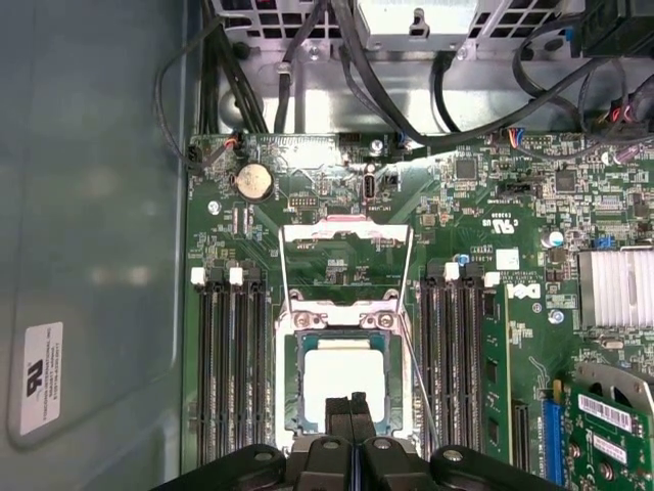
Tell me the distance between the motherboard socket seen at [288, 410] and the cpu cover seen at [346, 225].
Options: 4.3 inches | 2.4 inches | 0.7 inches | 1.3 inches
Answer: 4.3 inches
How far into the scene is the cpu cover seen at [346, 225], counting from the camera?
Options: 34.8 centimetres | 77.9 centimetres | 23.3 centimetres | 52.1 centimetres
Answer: 23.3 centimetres
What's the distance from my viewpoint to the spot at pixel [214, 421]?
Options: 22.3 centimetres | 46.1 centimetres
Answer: 22.3 centimetres
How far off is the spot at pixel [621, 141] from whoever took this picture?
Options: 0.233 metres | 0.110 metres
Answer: 0.233 metres
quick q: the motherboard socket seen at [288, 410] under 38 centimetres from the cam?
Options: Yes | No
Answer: Yes
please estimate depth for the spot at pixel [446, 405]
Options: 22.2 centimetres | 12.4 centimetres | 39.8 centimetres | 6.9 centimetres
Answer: 22.2 centimetres
